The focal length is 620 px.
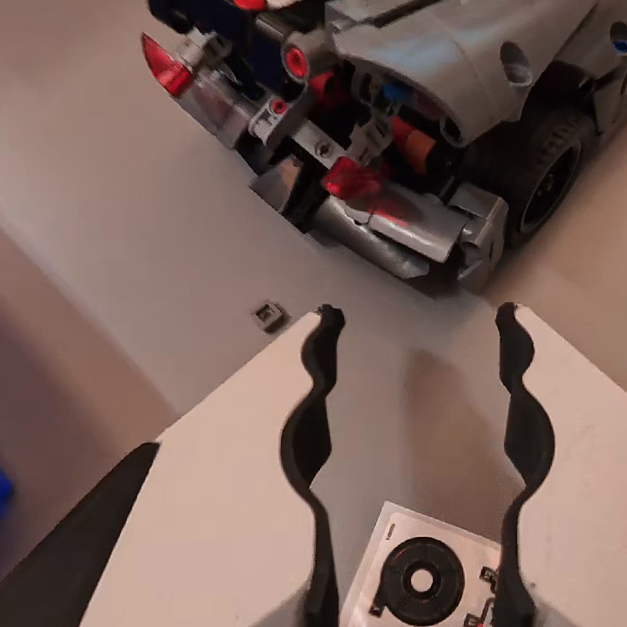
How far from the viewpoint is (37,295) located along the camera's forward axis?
23.1 cm

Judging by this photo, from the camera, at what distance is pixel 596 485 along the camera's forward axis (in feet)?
0.252

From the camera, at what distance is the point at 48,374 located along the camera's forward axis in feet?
0.715

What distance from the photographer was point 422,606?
0.530ft

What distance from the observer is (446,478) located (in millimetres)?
175
